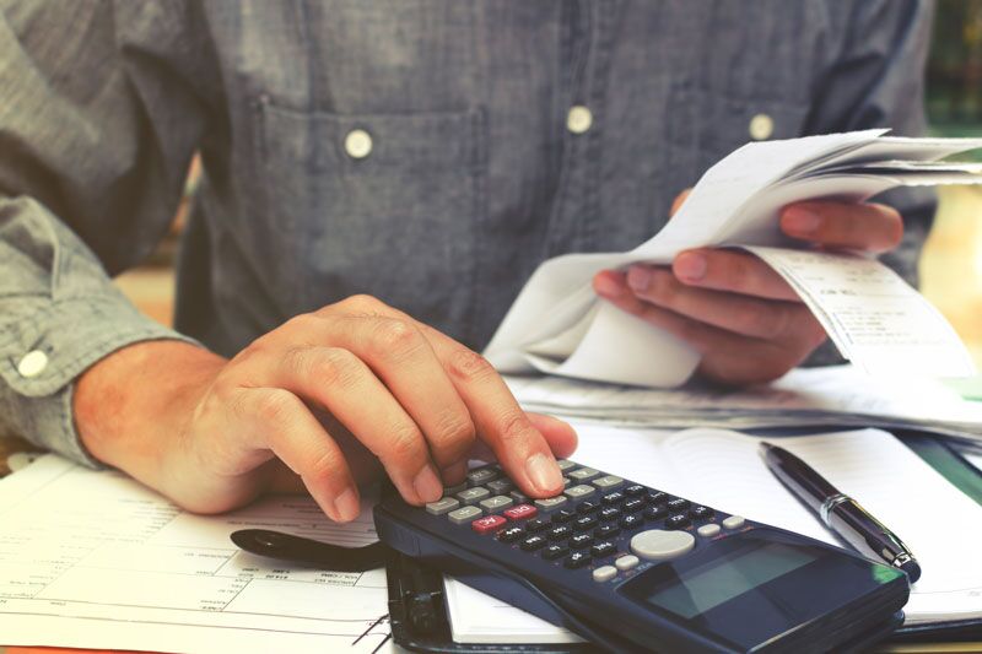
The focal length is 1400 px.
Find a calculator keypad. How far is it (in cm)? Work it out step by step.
Location: (583, 519)
Edges: (426, 504), (740, 527)
Apparent size = √((740 - 426)² + (527 - 504)²) = 315 px
Real size ≈ 9.5 cm
Depth = focal length · real size / apparent size = 1400 · 9.5 / 315 = 42.2 cm
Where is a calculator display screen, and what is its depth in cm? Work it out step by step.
Location: (727, 578)
Edges: (648, 603), (807, 550)
Apparent size = √((807 - 648)² + (603 - 550)²) = 168 px
Real size ≈ 4.7 cm
Depth = focal length · real size / apparent size = 1400 · 4.7 / 168 = 39.2 cm
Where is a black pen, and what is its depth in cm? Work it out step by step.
Location: (840, 511)
Edges: (760, 446), (920, 576)
Apparent size = √((920 - 760)² + (576 - 446)²) = 206 px
Real size ≈ 6.5 cm
Depth = focal length · real size / apparent size = 1400 · 6.5 / 206 = 44.2 cm
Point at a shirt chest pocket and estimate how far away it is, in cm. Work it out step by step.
Location: (375, 206)
Edges: (262, 165), (475, 246)
Apparent size = √((475 - 262)² + (246 - 165)²) = 228 px
Real size ≈ 12.4 cm
Depth = focal length · real size / apparent size = 1400 · 12.4 / 228 = 76.1 cm
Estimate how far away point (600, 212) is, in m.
0.787
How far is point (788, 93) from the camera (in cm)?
80.6
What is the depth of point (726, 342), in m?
0.602
